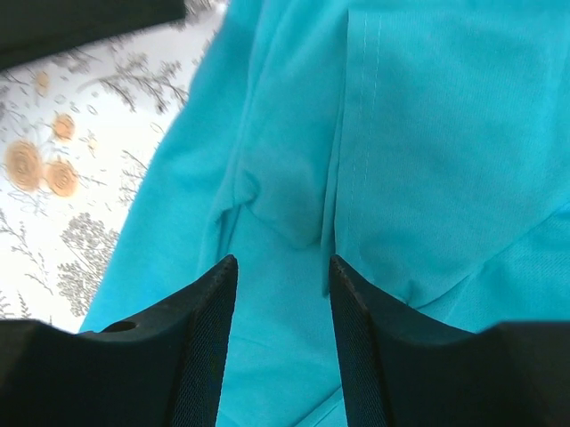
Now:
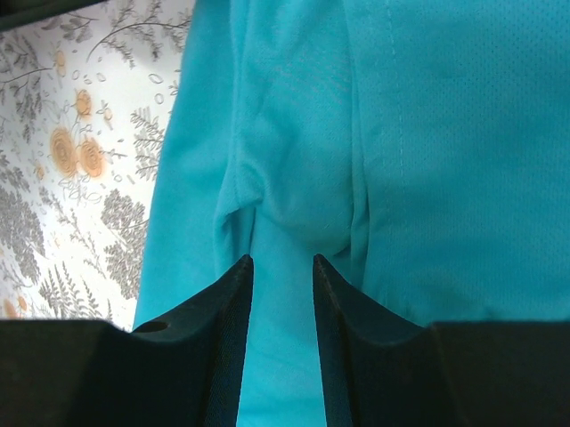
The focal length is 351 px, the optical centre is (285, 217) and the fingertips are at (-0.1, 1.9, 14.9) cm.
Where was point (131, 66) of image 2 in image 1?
[131, 110]
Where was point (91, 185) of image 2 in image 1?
[54, 203]
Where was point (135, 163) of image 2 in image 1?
[117, 193]
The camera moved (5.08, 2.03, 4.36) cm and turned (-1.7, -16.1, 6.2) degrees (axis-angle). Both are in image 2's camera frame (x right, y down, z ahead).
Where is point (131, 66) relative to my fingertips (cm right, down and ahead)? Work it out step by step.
Same point in image 1: (131, 110)
Lens distortion: small
With the camera's turn undone = (131, 110) rotated by (1.7, 16.1, -6.2) degrees = (227, 119)
Parallax in x = 227 - 131 = 96 px
Pixels from centre = 227 - 285 = -58 px
Depth = (focal length * move right - pixels from centre * move ahead) / parallax = (351 * 5.08 - (-58) * 4.36) / 96 = (1783.08 - (-252.88)) / 96 = 2035.96 / 96 = 21.2 cm
Right of the camera ≈ -9.4 cm
Down from the camera ≈ -9.2 cm
Offset = (right, down, depth) - fingertips = (-9.4, -9.2, 21.2) - (-0.1, 1.9, 14.9) = (-9.3, -11.1, 6.3) cm
Is that point where the fingertips would close? no
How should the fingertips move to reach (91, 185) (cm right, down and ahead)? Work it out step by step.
Same point in image 1: (54, 203)
Lens distortion: small
With the camera's turn undone = (54, 203) rotated by (1.7, 16.1, -6.2) degrees = (175, 212)
Parallax in x = 175 - 91 = 84 px
Pixels from centre = 175 - 285 = -110 px
Depth = (focal length * move right - pixels from centre * move ahead) / parallax = (351 * 5.08 - (-110) * 4.36) / 84 = (1783.08 - (-479.6)) / 84 = 2262.68 / 84 = 26.9 cm
Right of the camera = (x - centre x) * depth / focal length = (91 - 285) * 26.9 / 351 = -14.9 cm
Down from the camera = (y - centre y) * depth / focal length = (185 - 217) * 26.9 / 351 = -2.5 cm
Offset = (right, down, depth) - fingertips = (-14.9, -2.5, 26.9) - (-0.1, 1.9, 14.9) = (-14.8, -4.4, 12.0) cm
Is that point where the fingertips would close? no
